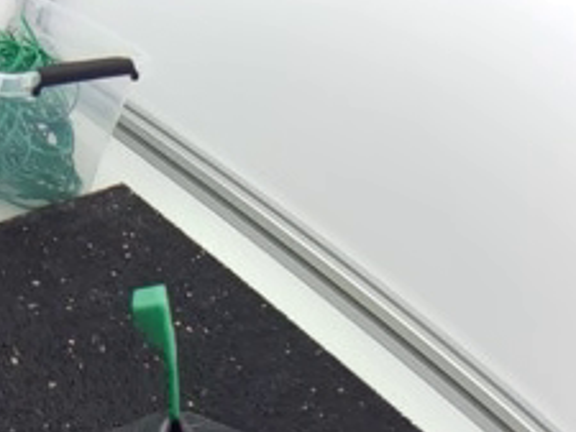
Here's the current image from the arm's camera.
Is pixel (113, 233) farther from the camera than pixel (221, 369)?

yes

Looking at this photo, what's the depth of pixel (221, 42)? Report lengths in centimeters. No need to be exact.

around 69 centimetres

Depth-wise, how much farther is pixel (495, 336) than pixel (267, 387)? Report lengths in centimeters. No need to be exact.

around 11 centimetres

Range to pixel (341, 254)? Report lengths in centimeters. No need to be exact.

around 66 centimetres

Tell me the distance between the camera and pixel (226, 42). Report lengths in centimeters. No need to be exact.

around 68 centimetres

Kindly provide the distance between pixel (495, 336) and pixel (221, 42). Report lengths in centimeters. No need to be exact.

around 46 centimetres

